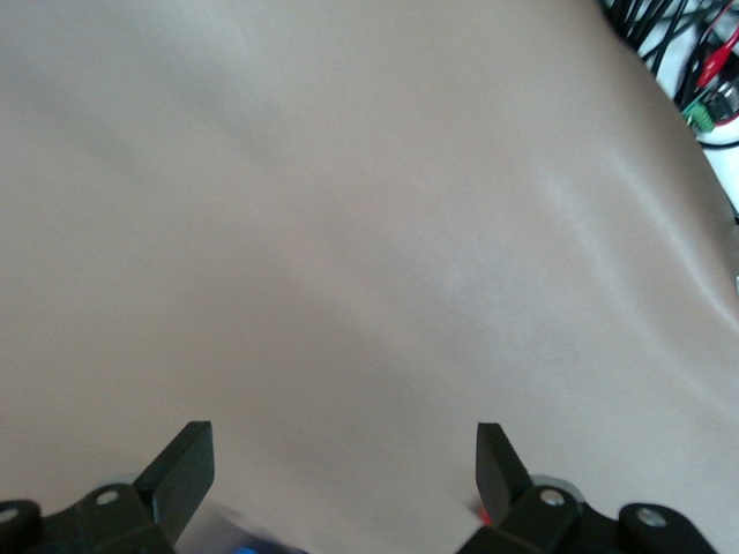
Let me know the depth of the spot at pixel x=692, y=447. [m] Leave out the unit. 0.441
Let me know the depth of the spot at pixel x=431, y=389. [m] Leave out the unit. 0.394
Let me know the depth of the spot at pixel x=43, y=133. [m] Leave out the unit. 0.312
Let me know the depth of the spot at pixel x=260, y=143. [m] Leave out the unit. 0.320
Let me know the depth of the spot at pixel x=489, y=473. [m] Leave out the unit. 0.133
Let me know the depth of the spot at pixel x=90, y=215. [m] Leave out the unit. 0.331
